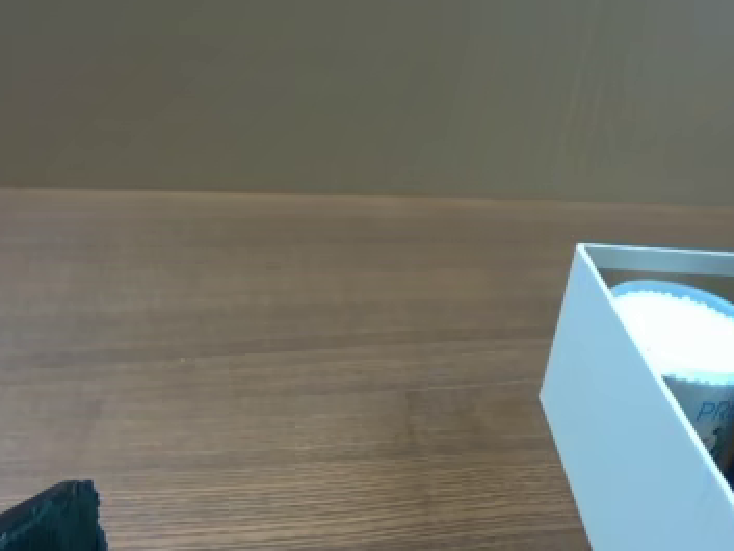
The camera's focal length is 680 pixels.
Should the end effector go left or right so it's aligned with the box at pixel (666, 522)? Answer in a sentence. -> To center on the box, the arm must translate right.
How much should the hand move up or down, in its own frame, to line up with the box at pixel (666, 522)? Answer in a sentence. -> In the gripper's own frame, the vertical correction needed to align with the box at pixel (666, 522) is 11.3 centimetres down.
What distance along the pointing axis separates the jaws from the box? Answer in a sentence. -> Projected onto the approach axis, the distance from the fingertips to the box comes to 10.8 centimetres.
